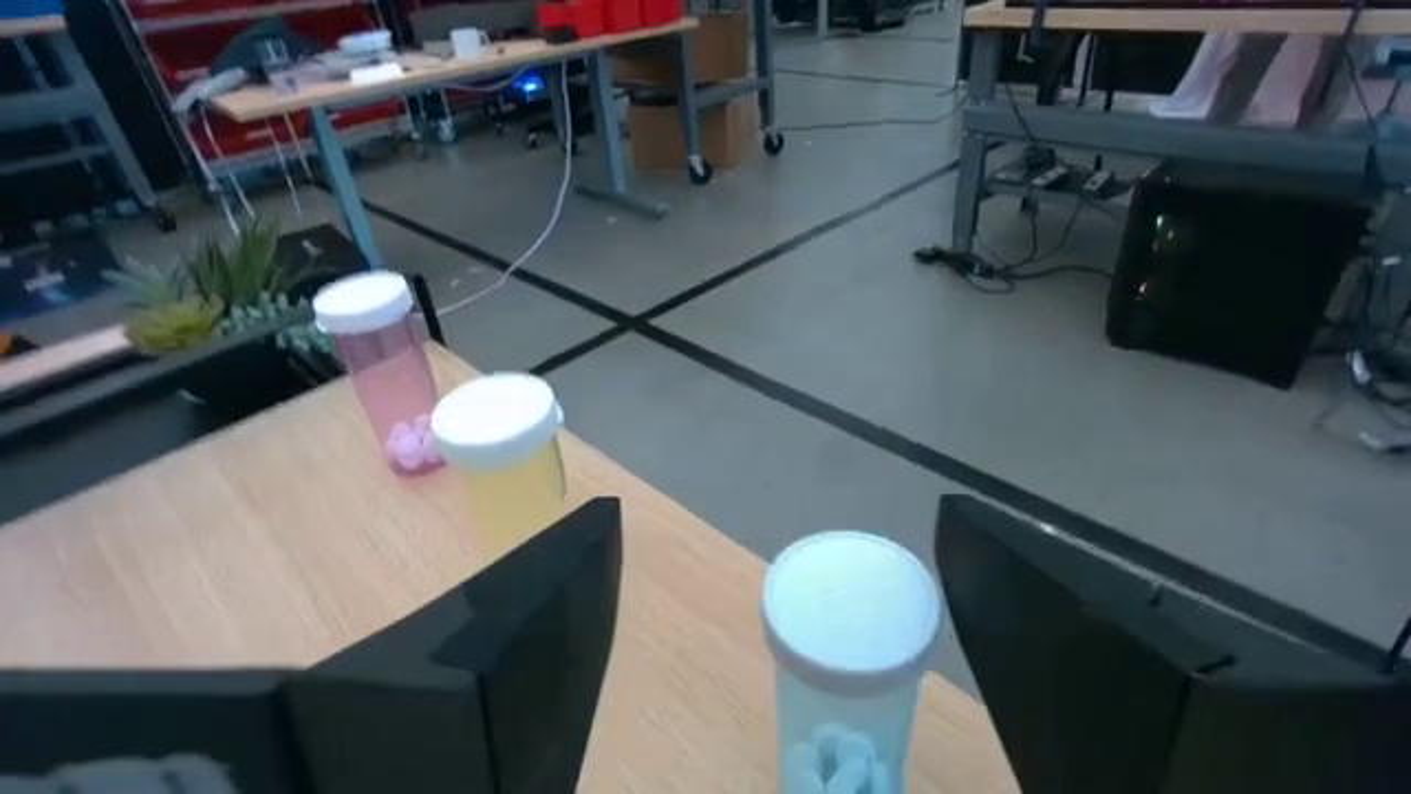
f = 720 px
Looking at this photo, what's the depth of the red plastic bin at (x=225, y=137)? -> 144.2 in
